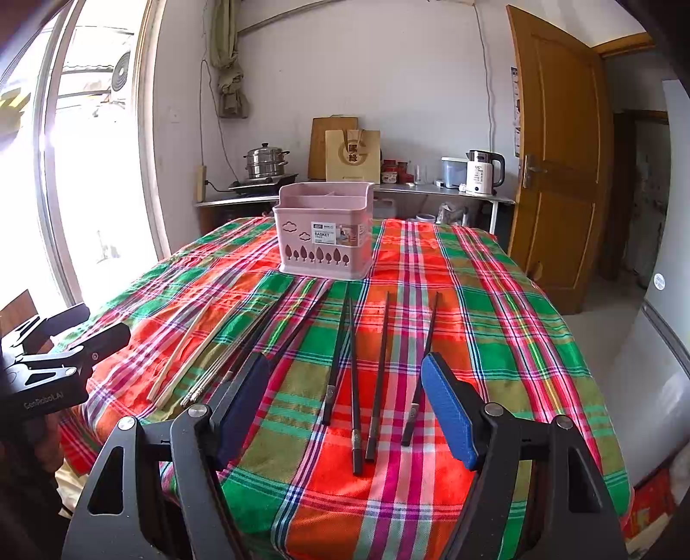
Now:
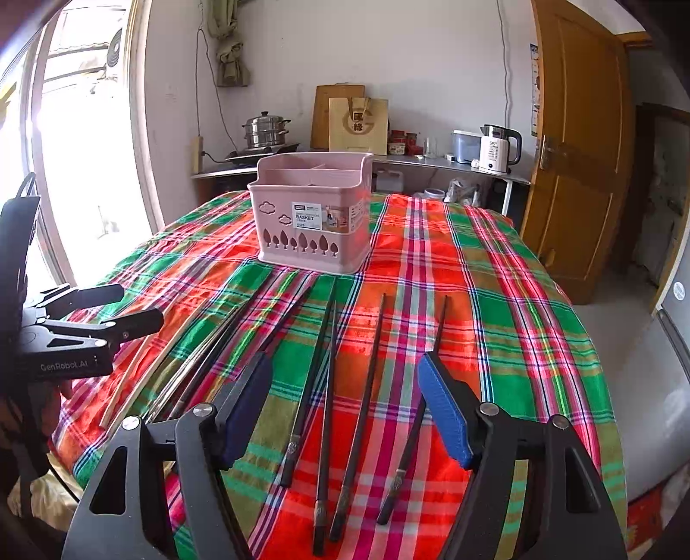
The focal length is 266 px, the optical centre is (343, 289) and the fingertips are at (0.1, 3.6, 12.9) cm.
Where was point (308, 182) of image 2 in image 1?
[322, 206]
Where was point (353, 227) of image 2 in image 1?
[361, 242]
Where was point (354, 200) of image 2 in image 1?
[361, 220]
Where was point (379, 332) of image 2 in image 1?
[386, 318]
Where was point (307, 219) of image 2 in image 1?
[324, 236]
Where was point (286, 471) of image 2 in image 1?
[326, 413]
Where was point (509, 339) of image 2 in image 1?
[490, 319]
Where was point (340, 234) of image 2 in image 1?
[350, 247]
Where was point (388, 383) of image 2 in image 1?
[397, 350]
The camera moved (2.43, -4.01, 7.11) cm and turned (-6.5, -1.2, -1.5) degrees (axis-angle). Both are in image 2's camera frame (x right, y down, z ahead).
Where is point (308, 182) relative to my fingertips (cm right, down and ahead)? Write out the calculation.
Match in image 1: (322, 206)
Lens distortion: too large to triangulate
Depth ≈ 32.5 cm
Right of the camera ≈ -4.4 cm
Down from the camera ≈ -14.0 cm
Offset = (right, down, depth) - fingertips = (-4.4, -14.0, 32.5) - (0.1, 3.6, 12.9) = (-4.5, -17.6, 19.6) cm
If I closed now, would that point be between the fingertips? no
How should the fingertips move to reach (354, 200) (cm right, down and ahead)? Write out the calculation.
Match in image 1: (361, 220)
Lens distortion: small
With the camera's turn undone = (361, 220) rotated by (6.5, 1.2, 1.5) degrees = (370, 187)
Parallax in x = 370 - 354 = 16 px
Pixels from centre = 370 - 343 = 27 px
Depth = (focal length * move right - pixels from centre * move ahead) / parallax = (266 * 2.43 - 27 * 7.11) / 16 = (646.38 - 191.97) / 16 = 454.41 / 16 = 28.4 cm
Right of the camera ≈ 1.2 cm
Down from the camera ≈ -9.8 cm
Offset = (right, down, depth) - fingertips = (1.2, -9.8, 28.4) - (0.1, 3.6, 12.9) = (1.1, -13.4, 15.5) cm
If I closed now, would that point be between the fingertips? no
